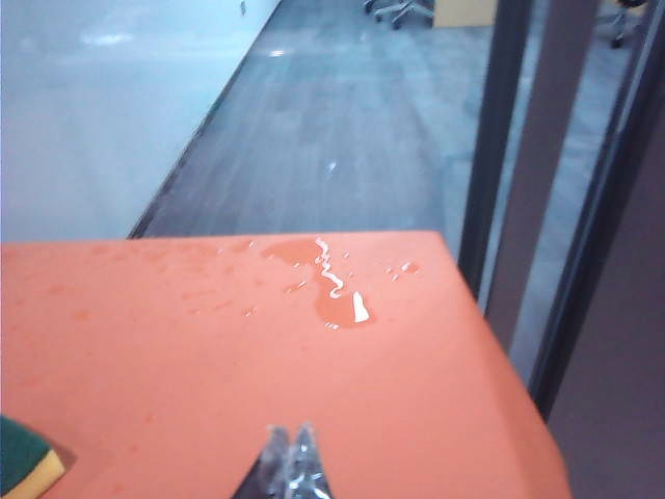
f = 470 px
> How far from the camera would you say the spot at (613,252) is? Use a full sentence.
The spot at (613,252) appears at a camera distance of 19 in.
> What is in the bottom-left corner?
A green and yellow sponge
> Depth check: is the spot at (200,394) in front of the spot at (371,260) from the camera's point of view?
Yes
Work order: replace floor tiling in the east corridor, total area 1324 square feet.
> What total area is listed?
The total area listed is 1324 square feet.
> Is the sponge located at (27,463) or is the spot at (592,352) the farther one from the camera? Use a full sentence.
Ranking the sponge located at (27,463) and the spot at (592,352) by depth, the farther comes out as the spot at (592,352).
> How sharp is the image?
Soft and slightly hazy
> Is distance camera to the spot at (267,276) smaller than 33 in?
Yes
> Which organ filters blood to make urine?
The kidney
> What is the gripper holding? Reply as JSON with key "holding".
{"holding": null}
